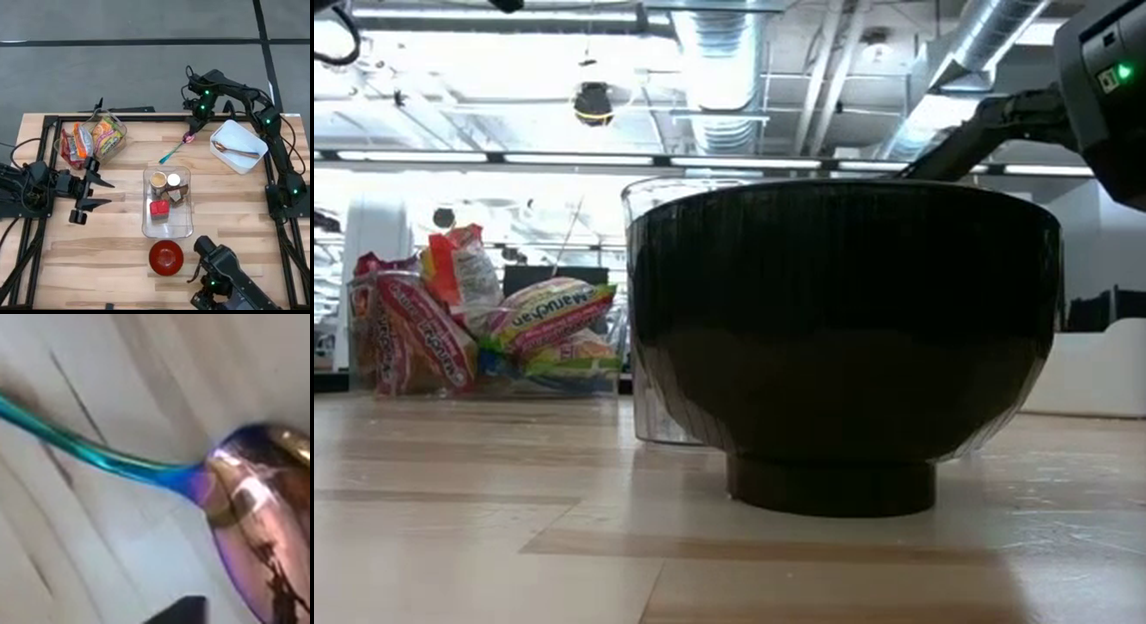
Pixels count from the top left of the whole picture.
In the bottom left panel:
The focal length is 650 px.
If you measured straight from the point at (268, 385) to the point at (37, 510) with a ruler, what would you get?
96 mm.
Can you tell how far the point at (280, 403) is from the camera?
130 mm.
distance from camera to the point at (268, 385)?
131 mm.
